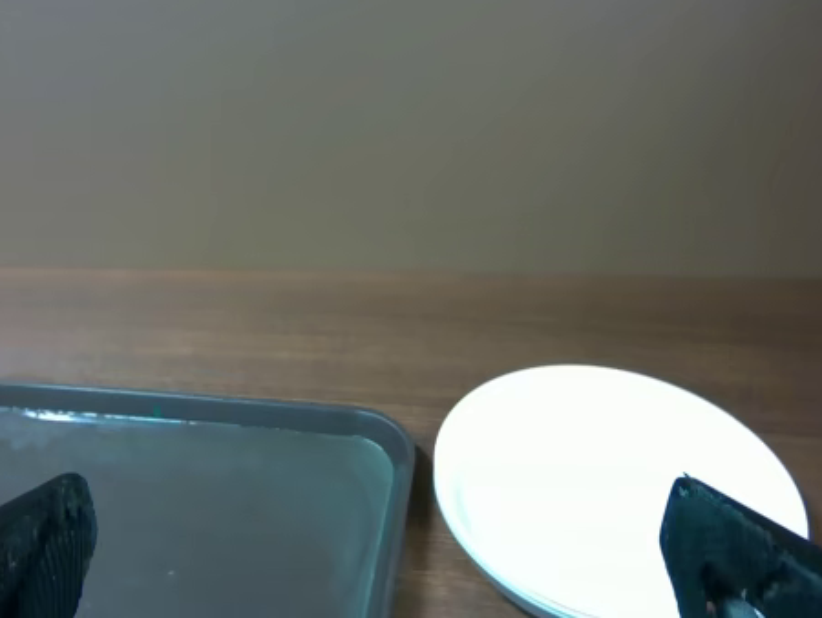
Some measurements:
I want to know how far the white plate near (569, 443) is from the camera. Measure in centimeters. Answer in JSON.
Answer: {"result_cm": 38.0}
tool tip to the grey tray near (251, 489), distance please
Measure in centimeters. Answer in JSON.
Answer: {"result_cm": 28.8}
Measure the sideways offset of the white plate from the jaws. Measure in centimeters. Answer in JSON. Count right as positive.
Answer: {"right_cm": 12.1}
